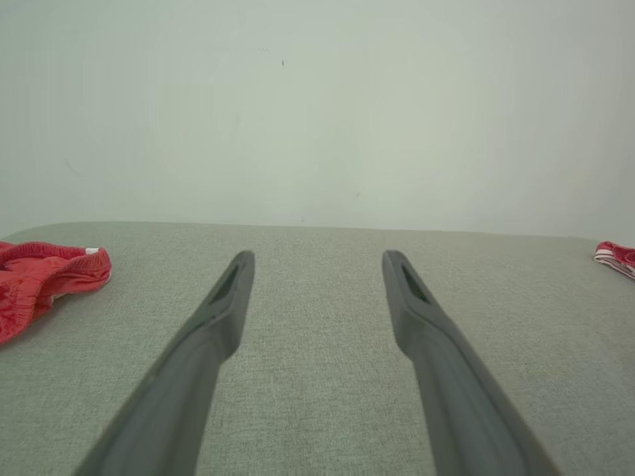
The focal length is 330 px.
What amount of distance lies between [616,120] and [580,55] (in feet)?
0.611

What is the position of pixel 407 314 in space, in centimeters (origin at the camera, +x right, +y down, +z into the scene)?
(2.2, 1.9, 8.3)

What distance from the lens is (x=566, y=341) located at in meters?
0.297

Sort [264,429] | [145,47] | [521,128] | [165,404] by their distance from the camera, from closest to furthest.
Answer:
1. [165,404]
2. [264,429]
3. [145,47]
4. [521,128]

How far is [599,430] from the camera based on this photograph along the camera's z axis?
222 mm

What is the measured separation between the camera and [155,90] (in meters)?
0.570

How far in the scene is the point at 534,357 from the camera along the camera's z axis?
10.84 inches

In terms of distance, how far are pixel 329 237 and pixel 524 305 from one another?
0.240 m

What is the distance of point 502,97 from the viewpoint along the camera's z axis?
25.72 inches

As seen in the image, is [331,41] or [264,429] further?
[331,41]

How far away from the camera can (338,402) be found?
0.722 ft

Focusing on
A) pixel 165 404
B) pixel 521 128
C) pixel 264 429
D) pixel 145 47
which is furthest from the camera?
pixel 521 128

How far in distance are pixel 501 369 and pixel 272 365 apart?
0.181 meters

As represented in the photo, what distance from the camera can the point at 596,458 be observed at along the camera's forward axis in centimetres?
20.5

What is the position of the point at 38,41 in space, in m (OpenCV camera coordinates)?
(-0.460, -0.324, 0.497)

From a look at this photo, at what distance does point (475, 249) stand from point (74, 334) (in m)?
0.474

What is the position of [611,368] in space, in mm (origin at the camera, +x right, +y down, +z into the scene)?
(251, 112, 273)

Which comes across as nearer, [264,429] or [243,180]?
[264,429]

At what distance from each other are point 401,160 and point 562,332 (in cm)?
45.8

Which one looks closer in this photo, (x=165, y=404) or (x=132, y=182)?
(x=165, y=404)

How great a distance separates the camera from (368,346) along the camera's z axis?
0.265 m

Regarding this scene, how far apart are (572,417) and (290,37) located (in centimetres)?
63.0

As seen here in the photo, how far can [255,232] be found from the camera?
1.473 feet
